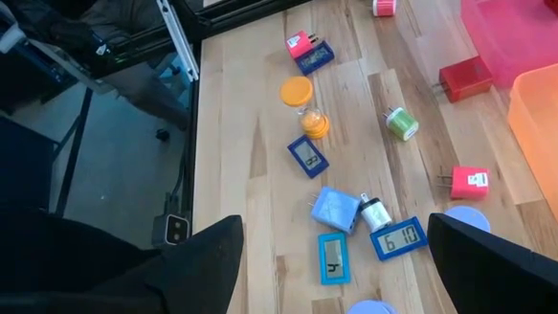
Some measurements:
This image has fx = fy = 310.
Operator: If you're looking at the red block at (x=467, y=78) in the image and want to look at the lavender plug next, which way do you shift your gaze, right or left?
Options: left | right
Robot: left
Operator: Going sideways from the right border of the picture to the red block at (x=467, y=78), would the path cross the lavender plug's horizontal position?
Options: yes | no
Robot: no
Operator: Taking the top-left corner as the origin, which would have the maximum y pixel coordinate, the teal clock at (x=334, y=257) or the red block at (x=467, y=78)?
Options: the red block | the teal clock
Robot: the teal clock
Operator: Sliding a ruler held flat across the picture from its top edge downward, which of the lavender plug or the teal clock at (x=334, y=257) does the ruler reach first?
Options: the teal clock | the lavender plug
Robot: the lavender plug
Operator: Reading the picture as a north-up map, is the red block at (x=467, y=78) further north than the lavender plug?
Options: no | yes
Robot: yes
